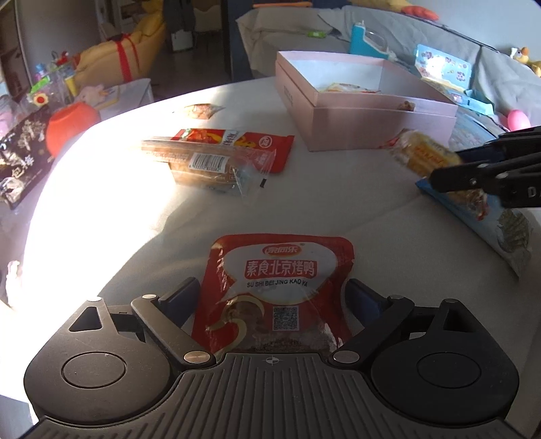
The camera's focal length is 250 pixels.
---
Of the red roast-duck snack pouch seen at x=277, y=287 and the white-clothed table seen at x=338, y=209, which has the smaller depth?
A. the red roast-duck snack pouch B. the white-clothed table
A
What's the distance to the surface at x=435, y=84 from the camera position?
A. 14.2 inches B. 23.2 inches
B
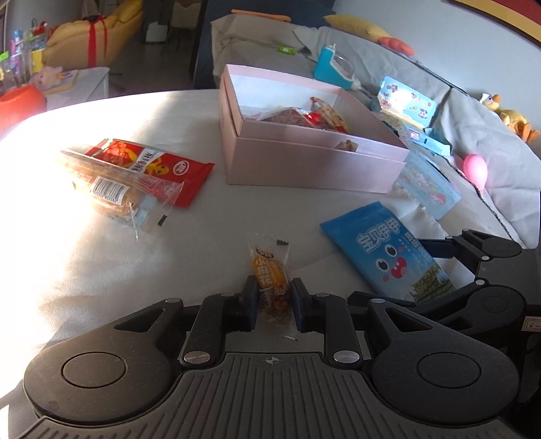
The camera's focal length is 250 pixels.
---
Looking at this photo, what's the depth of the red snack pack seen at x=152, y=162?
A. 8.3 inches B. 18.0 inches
A
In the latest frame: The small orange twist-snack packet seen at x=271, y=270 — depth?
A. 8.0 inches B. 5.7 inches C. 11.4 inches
B
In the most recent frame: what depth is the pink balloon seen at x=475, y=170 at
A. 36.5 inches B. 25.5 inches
B
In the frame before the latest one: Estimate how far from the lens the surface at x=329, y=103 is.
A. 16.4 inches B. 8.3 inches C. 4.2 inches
B
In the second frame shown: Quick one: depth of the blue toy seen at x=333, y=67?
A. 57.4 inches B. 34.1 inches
B
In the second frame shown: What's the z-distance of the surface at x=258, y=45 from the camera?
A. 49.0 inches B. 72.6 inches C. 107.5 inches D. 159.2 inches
A
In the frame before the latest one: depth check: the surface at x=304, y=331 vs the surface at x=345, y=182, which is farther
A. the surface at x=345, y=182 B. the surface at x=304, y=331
A
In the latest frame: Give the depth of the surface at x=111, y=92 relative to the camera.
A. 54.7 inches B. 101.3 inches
A
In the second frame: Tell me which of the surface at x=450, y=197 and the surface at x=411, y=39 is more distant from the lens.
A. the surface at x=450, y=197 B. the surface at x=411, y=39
B
